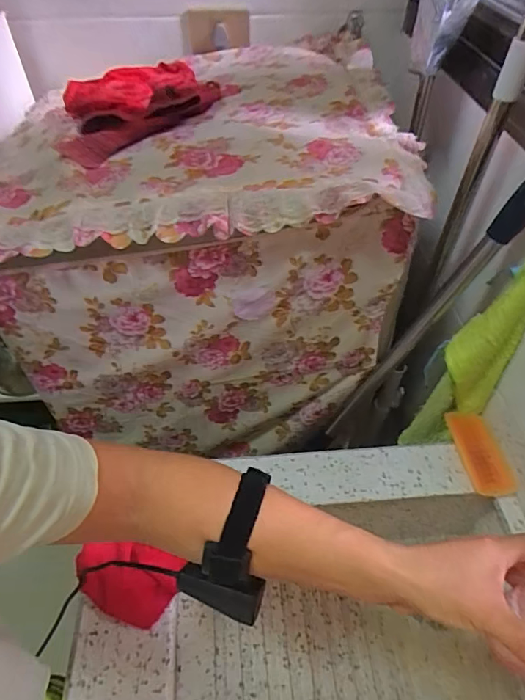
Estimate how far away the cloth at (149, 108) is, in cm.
67.4
